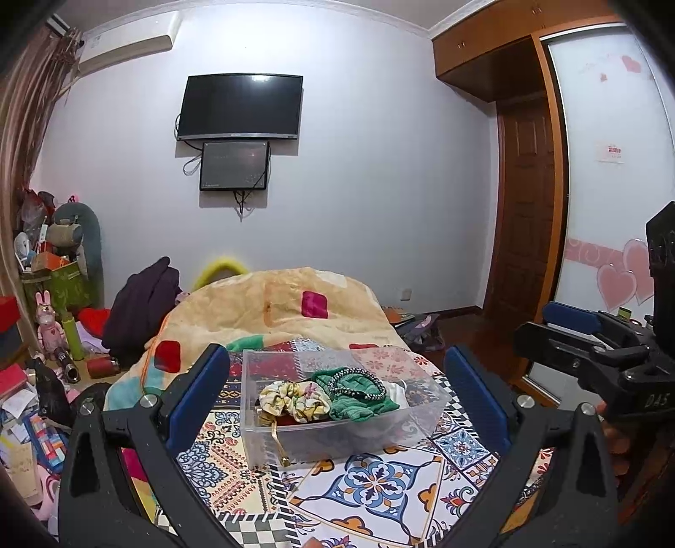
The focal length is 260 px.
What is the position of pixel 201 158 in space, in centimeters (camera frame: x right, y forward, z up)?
(-82.1, 128.7, 68.2)

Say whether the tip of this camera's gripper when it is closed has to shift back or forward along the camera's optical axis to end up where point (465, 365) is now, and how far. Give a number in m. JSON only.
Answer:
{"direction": "back", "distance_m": 0.044}

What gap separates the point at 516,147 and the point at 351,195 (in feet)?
4.985

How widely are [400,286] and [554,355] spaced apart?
6.130 feet

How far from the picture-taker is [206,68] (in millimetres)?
1112

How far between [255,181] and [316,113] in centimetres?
59.2

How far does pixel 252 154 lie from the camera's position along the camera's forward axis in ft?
4.303

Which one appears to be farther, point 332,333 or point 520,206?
point 520,206

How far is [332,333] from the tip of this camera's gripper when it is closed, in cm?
58.6

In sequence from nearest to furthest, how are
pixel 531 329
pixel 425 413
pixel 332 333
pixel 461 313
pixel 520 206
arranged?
pixel 531 329
pixel 425 413
pixel 332 333
pixel 520 206
pixel 461 313

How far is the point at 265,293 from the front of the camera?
77.4 cm

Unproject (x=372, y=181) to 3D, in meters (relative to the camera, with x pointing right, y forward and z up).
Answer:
(0.226, 1.646, 0.602)

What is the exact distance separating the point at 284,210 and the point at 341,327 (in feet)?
3.287

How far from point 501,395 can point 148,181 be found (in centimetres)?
177.0

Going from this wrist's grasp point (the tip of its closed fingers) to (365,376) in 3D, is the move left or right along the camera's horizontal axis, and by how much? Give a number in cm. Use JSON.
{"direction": "right", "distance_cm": 3.3}

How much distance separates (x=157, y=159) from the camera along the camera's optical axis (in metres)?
1.190

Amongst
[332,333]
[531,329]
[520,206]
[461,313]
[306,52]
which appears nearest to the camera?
[531,329]

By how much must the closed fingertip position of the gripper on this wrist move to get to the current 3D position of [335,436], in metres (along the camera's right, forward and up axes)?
(-0.003, 0.112, -0.145)

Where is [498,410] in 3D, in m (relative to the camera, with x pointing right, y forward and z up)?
(0.049, 0.060, -0.043)

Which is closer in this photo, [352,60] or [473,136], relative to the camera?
[352,60]

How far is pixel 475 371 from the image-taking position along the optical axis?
0.081 metres

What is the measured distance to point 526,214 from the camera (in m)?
1.629

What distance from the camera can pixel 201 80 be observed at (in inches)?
42.19

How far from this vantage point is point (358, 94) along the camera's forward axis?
1.454 m

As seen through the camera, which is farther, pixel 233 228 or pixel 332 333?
pixel 233 228

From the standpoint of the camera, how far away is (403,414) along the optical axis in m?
0.263

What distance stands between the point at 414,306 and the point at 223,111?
1.939 m
